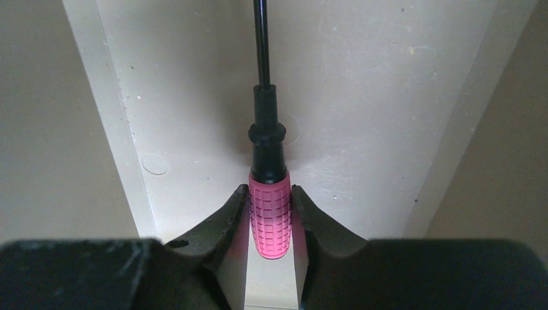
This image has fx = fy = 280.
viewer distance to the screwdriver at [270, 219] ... 5in
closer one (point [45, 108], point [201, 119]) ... Point [45, 108]
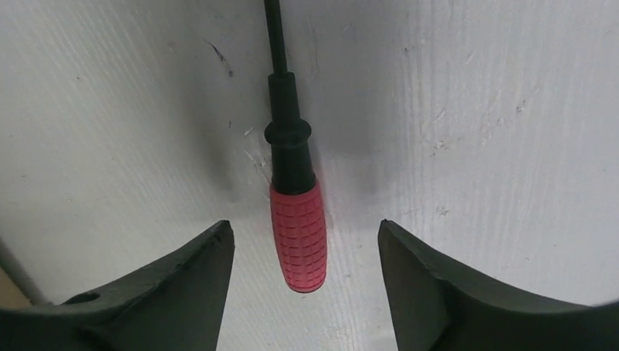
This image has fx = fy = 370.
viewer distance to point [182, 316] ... 3in
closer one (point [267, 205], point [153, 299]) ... Point [153, 299]
